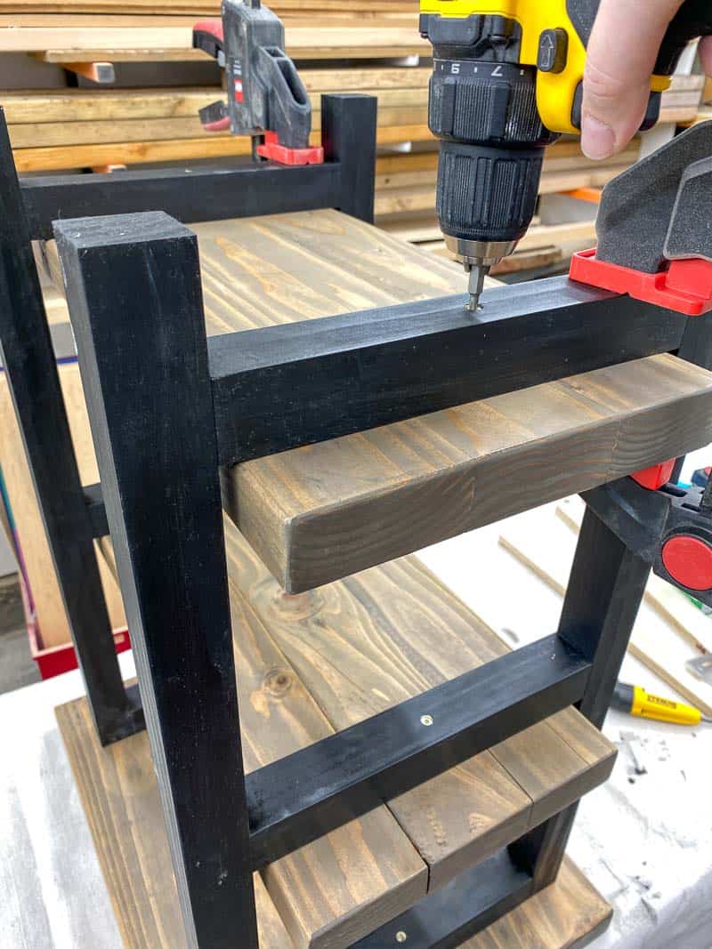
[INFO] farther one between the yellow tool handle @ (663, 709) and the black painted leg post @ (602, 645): the yellow tool handle
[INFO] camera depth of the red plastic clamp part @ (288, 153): 32.8 in
